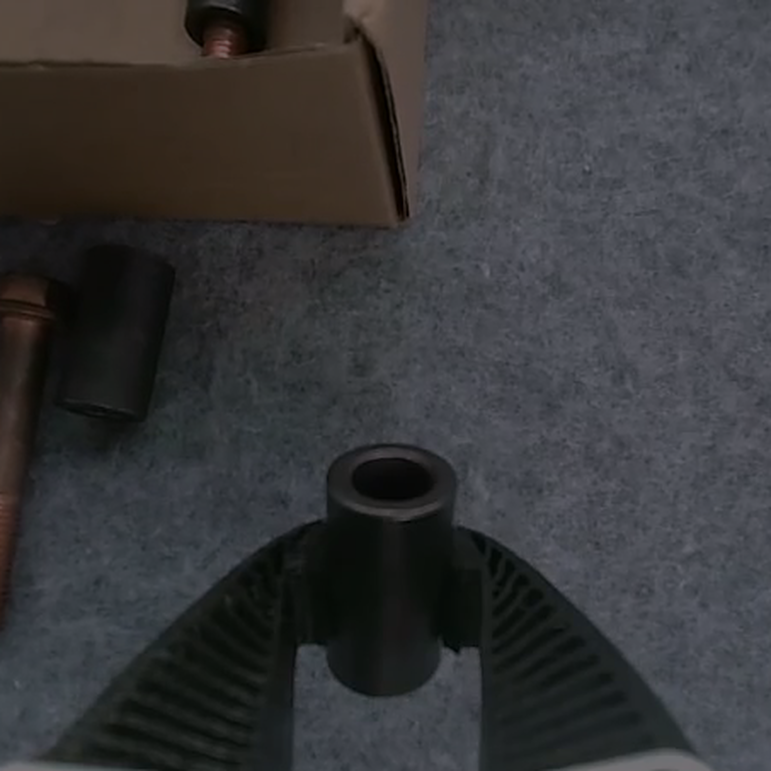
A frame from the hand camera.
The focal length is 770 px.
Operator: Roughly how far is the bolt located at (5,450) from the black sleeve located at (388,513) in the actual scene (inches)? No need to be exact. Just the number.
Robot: 4
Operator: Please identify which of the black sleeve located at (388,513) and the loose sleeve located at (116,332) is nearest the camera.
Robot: black sleeve
